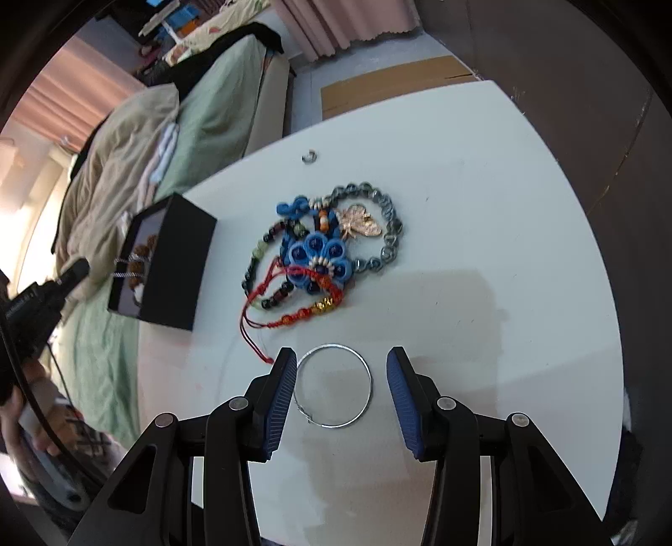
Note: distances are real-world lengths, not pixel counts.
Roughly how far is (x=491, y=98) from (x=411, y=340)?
0.689ft

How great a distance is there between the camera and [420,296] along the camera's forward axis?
0.138 m

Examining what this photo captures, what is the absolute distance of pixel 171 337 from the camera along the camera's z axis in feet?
0.714

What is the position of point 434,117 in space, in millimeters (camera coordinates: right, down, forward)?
(76, -138, 164)

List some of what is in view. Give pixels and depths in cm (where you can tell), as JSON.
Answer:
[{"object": "white table", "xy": [483, 201], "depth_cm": 13.5}, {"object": "thin silver bangle", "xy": [334, 384]}, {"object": "box", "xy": [177, 269], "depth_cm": 19.1}, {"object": "small silver ring", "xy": [310, 156]}]

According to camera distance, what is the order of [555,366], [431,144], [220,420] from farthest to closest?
[431,144] → [555,366] → [220,420]

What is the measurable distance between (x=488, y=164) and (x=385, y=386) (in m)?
0.156

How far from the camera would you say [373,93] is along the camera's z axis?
32.83 inches

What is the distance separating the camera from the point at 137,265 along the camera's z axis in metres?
0.219

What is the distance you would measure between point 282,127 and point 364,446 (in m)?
0.988

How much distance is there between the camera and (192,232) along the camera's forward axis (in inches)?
8.08

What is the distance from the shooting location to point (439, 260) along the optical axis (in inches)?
5.47

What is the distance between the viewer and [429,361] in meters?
0.127

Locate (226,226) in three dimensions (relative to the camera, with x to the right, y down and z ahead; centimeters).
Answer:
(-10.7, -6.0, 22.4)

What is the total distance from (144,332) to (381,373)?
0.919ft

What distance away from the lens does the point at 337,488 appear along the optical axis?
12.4cm

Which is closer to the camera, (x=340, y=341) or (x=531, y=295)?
(x=531, y=295)

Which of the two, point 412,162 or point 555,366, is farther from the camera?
point 412,162
